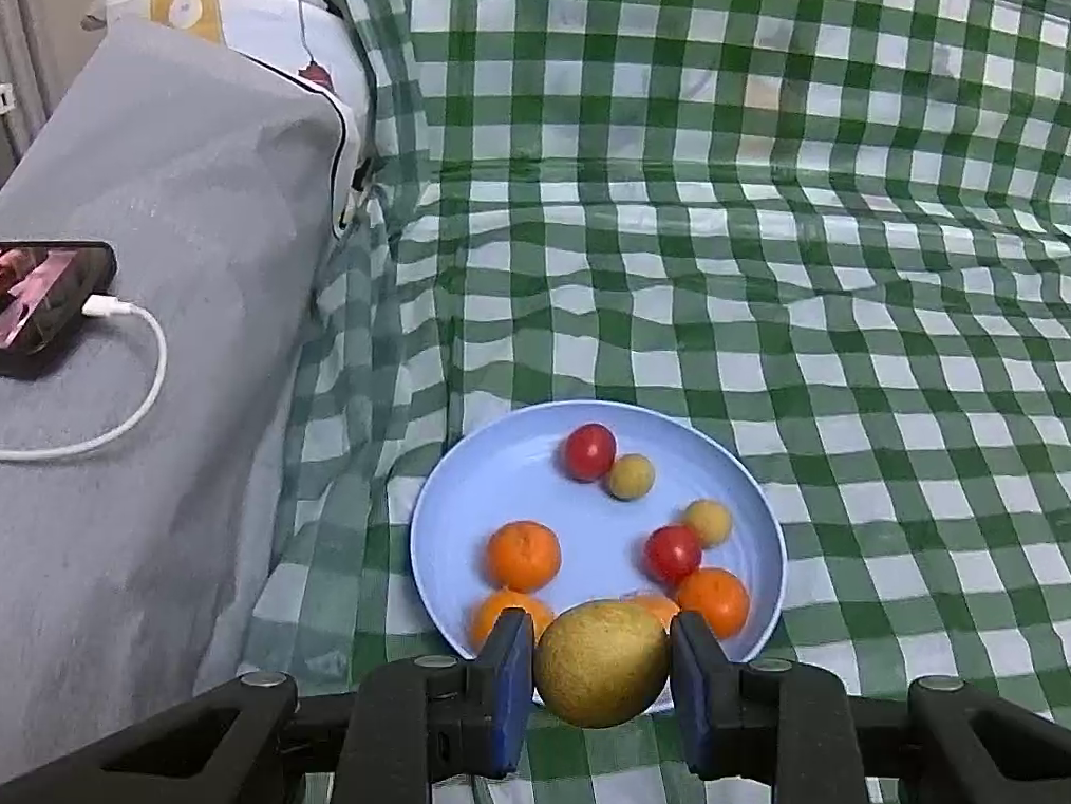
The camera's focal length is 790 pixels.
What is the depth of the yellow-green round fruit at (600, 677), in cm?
14.3
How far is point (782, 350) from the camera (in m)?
0.547
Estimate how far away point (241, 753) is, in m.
0.074
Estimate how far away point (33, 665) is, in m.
0.205
